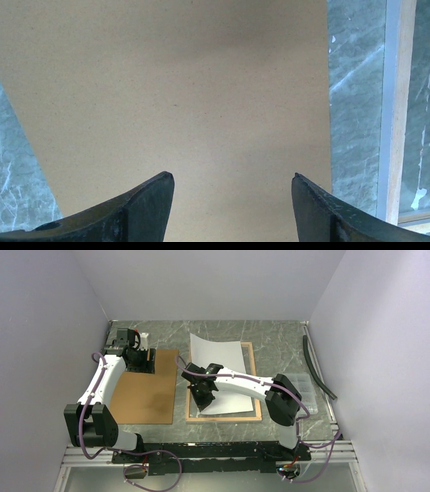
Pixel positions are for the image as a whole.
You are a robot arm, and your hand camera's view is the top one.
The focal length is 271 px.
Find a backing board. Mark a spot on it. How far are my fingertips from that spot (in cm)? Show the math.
Where the fingertips would meet: at (231, 177), depth ≈ 14.9 cm
Backing board: at (166, 87), depth ≈ 26.1 cm
Ahead = object depth − fingertip depth = 26.1 − 14.9 = 11.2 cm
Right of the fingertips ≈ -6.8 cm
Down from the fingertips ≈ -7.3 cm
Distance = √(ahead² + right² + down²) = √(11.2² + (-6.8)² + (-7.3)²) = 15.0 cm
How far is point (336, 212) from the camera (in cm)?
8.9
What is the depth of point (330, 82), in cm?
27.2
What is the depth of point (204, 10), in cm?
23.9
